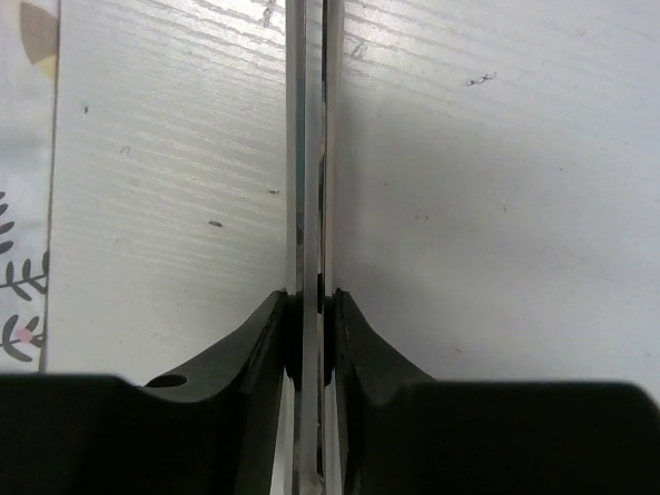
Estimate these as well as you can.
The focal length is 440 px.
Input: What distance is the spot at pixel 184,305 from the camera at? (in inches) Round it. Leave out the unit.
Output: 6
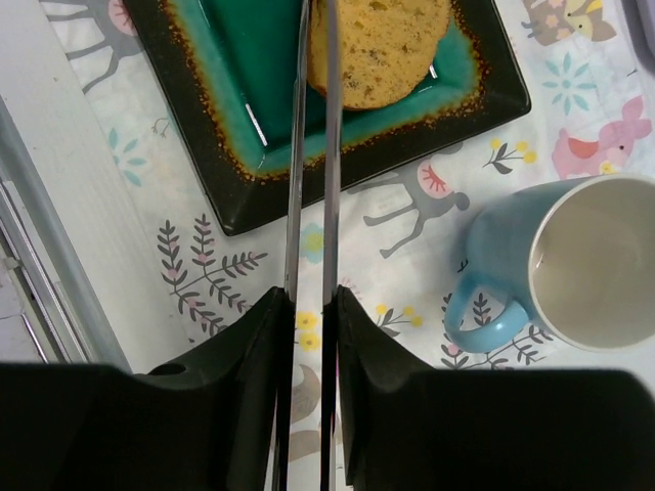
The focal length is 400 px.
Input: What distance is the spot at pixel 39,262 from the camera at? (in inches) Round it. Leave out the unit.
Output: 10
